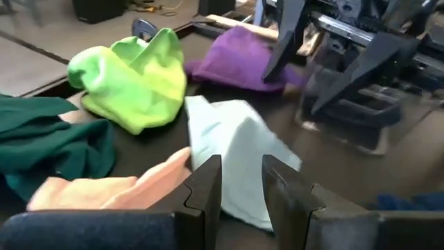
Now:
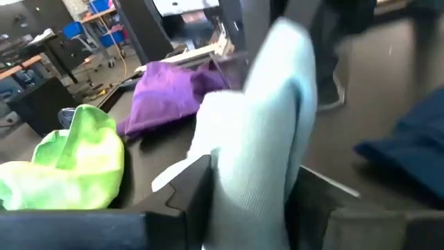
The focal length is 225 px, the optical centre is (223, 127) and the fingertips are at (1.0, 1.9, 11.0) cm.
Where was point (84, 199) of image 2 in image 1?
[149, 110]
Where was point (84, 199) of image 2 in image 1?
[150, 110]
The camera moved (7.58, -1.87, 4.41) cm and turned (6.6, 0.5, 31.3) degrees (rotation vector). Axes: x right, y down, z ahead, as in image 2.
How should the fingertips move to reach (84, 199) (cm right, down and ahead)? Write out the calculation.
Match in image 1: (149, 110)
Lens distortion: small
With the camera's turn undone = (149, 110) rotated by (-6.6, -0.5, -31.3) degrees = (155, 177)
Shift in x = 155 − 84 = 71 px
Pixels from centre = 155 − 223 = -68 px
Depth = (focal length × move right − pixels from centre × move ahead) / shift = (225 × 7.58 − (-68) × 4.41) / 71 = (1705.5 − (-299.88)) / 71 = 2005.38 / 71 = 28.2 cm
Right of the camera ≈ -17.6 cm
Down from the camera ≈ 9.2 cm
From the fingertips = (right, down, depth) − fingertips = (-17.6, 9.2, 28.2) − (1.0, 1.9, 11.0) = (-18.6, 7.3, 17.2) cm
Between the fingers? no
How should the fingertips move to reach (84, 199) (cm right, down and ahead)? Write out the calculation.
Match in image 1: (150, 110)
Lens distortion: small
With the camera's turn undone = (150, 110) rotated by (-6.6, -0.5, -31.3) degrees = (156, 176)
Shift in x = 156 − 84 = 72 px
Pixels from centre = 156 − 223 = -67 px
Depth = (focal length × move right − pixels from centre × move ahead) / shift = (225 × 7.58 − (-67) × 4.41) / 72 = (1705.5 − (-295.47)) / 72 = 2000.97 / 72 = 27.8 cm
Right of the camera ≈ -17.3 cm
Down from the camera ≈ 9.1 cm
From the fingertips = (right, down, depth) − fingertips = (-17.3, 9.1, 27.8) − (1.0, 1.9, 11.0) = (-18.3, 7.2, 16.8) cm
Between the fingers? no
